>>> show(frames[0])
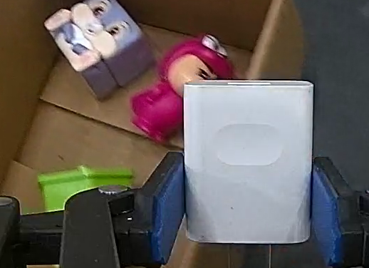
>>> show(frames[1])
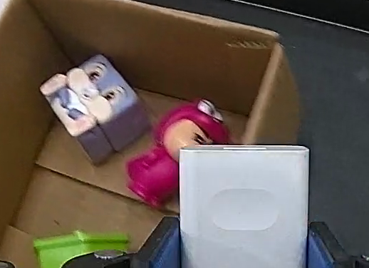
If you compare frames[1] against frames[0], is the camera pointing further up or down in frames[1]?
up
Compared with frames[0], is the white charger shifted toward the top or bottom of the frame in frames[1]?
bottom
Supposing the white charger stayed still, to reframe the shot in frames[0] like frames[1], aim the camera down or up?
up
